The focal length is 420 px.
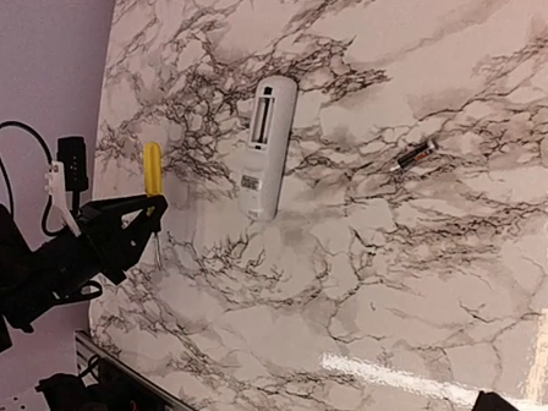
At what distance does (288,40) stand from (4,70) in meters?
0.539

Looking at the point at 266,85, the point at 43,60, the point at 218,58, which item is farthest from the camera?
the point at 43,60

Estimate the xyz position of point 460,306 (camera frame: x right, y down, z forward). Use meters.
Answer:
(0.141, 0.076, 0.291)

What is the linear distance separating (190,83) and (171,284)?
0.258 meters

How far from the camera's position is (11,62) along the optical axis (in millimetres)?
628

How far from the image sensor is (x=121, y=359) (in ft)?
2.038

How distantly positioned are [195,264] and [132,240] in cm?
9.9

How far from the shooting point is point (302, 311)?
39.0 centimetres

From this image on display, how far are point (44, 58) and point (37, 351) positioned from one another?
554 millimetres

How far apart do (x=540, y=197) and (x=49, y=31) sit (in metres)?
0.810

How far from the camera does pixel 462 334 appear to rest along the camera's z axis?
0.288m

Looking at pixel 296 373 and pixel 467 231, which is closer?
pixel 467 231

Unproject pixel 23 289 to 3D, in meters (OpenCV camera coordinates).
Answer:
(-0.237, 0.078, 0.346)

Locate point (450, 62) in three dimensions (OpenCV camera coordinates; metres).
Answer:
(0.139, -0.114, 0.302)

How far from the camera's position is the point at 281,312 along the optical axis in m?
0.407

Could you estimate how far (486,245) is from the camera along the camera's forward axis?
281 mm

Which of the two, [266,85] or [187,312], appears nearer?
[266,85]

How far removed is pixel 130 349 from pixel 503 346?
1.736 ft

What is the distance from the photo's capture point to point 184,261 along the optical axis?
1.677 feet

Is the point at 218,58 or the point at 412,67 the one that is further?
the point at 218,58

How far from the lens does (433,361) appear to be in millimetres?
302

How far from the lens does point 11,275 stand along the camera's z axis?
330mm

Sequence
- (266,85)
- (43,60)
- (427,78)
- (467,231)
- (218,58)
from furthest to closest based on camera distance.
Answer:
1. (43,60)
2. (218,58)
3. (266,85)
4. (427,78)
5. (467,231)
